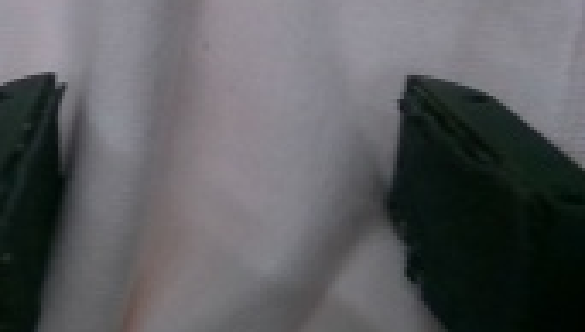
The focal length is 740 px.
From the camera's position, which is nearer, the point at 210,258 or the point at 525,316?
the point at 525,316

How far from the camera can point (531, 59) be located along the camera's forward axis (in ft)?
0.344

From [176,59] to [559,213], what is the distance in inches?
1.99

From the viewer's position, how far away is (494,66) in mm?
104

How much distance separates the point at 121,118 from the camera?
94 millimetres

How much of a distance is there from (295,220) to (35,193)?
1.32 inches

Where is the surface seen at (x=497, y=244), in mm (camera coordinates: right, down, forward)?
(19, 7, 78)

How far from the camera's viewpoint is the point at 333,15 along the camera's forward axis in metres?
0.103

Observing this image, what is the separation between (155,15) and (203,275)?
35 millimetres

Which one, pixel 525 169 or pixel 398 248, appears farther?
pixel 398 248

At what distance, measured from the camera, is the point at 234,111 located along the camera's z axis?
0.326 ft

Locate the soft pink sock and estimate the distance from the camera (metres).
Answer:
(176,104), 0.098 metres

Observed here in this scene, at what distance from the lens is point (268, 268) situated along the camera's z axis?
0.095 m

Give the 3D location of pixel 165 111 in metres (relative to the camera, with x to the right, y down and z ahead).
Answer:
(-0.017, -0.007, 0.097)

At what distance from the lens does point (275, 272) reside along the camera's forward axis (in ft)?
0.314

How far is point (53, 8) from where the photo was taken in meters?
0.096
